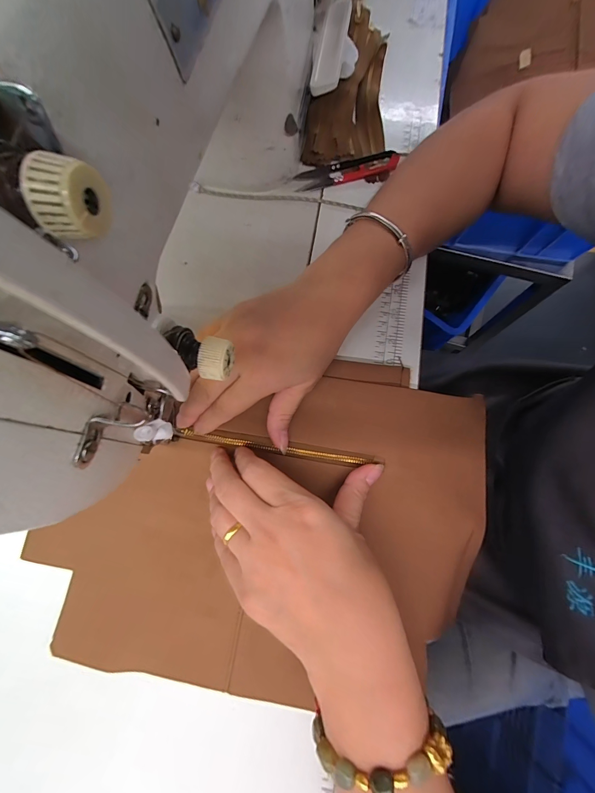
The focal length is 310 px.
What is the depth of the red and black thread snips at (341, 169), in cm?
31.9
